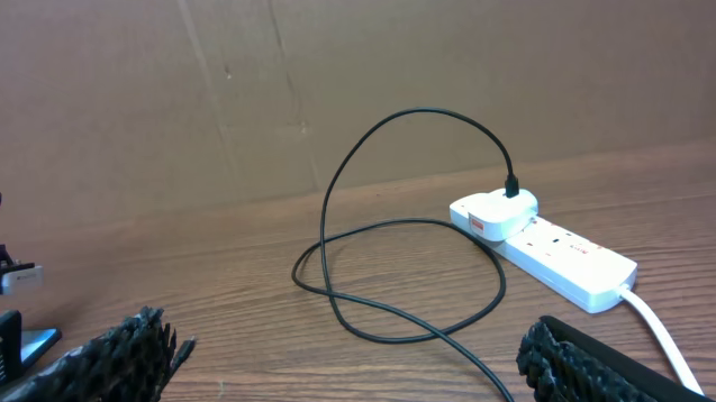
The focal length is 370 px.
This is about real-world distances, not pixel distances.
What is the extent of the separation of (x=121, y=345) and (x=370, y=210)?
0.48m

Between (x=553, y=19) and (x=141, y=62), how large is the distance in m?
0.63

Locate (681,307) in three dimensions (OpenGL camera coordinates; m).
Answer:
(0.259, -0.085, -0.291)

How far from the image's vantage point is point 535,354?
94 millimetres

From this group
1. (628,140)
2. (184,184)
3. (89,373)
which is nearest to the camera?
(89,373)

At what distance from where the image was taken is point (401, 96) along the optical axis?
22.42 inches

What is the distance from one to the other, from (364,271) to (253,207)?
0.31 metres

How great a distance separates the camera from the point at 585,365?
0.07m

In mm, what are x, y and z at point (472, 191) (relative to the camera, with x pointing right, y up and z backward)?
(170, 14, -541)

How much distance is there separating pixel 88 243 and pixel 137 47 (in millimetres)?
364

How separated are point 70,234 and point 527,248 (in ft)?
2.73

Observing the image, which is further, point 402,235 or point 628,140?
point 628,140

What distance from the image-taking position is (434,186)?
0.58m

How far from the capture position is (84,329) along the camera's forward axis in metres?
0.43

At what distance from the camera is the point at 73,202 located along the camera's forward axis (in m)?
0.73

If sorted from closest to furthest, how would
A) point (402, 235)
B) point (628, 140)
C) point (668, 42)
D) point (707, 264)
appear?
1. point (707, 264)
2. point (402, 235)
3. point (668, 42)
4. point (628, 140)

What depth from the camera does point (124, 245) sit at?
61.8 centimetres

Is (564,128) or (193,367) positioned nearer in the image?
(193,367)

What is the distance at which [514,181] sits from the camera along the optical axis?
0.38 meters

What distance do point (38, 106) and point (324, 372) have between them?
70.8 centimetres

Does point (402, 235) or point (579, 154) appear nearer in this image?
point (402, 235)

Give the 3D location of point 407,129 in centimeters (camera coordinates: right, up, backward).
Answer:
(8.0, 11.6, -59.3)

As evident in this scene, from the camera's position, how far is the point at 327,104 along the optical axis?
0.59m
